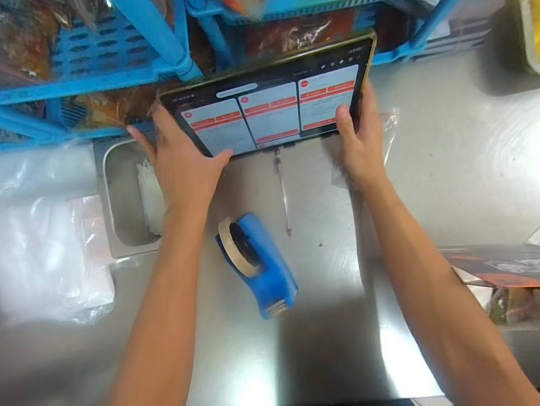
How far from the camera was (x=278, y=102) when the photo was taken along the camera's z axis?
1.049 ft

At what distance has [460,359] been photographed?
244mm

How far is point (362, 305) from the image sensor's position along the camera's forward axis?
39.7cm

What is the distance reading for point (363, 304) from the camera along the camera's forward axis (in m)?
0.40

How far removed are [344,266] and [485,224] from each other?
9.01 inches

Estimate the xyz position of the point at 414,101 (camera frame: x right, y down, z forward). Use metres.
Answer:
(0.246, -0.172, 0.406)

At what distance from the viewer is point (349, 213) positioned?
15.96 inches

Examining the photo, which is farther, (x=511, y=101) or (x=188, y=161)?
(x=511, y=101)

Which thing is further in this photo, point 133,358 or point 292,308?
point 292,308

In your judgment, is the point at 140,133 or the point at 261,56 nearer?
the point at 140,133

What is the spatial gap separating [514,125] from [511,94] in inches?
2.03

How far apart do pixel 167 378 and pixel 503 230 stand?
50.8cm

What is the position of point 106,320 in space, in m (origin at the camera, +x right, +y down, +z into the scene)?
(-0.307, 0.221, 0.449)

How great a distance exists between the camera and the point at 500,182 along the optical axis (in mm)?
382

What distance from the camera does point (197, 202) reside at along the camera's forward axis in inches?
11.71

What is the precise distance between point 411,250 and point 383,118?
0.22 meters

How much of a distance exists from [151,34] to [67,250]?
1.356 feet

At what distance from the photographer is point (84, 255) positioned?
423 millimetres

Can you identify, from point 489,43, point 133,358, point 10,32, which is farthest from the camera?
point 489,43

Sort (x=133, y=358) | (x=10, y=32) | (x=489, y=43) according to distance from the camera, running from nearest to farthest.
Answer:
(x=133, y=358) < (x=10, y=32) < (x=489, y=43)

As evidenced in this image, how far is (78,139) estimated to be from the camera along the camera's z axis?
415 mm

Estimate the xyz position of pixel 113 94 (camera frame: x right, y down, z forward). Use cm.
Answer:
(-24.9, -17.2, 37.9)

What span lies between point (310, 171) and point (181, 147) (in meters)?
0.22
